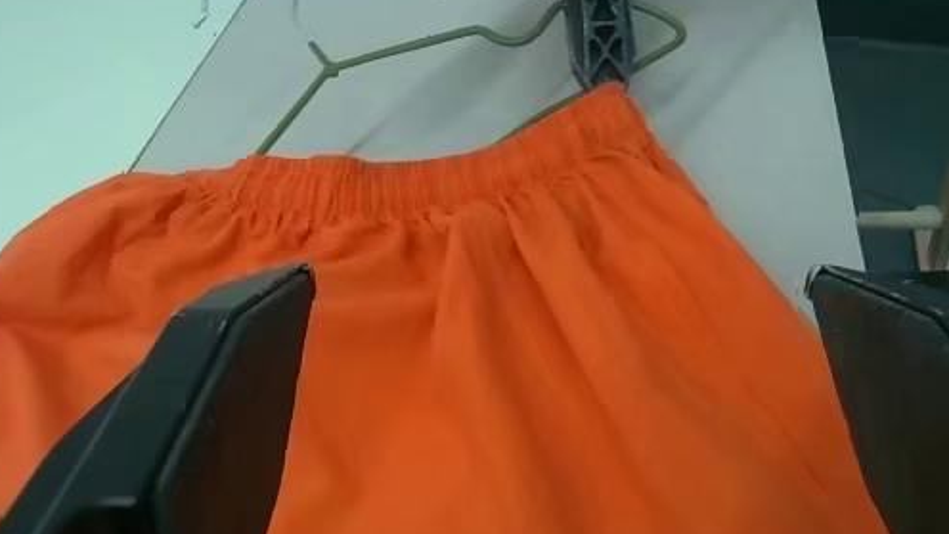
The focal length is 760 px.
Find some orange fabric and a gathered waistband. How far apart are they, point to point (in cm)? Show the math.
Orange fabric: at (571, 450), depth ≈ 24.5 cm
Gathered waistband: at (599, 125), depth ≈ 31.8 cm
Gap in the image plane ≈ 11.9 cm
Depth gap = 31.8 − 24.5 = 7.3 cm
Distance = √(gap in the image plane² + depth gap²) = √(11.9² + 7.3²) = 14.0 cm
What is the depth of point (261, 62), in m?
0.474
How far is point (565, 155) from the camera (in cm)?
31.8
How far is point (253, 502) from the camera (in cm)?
7.9
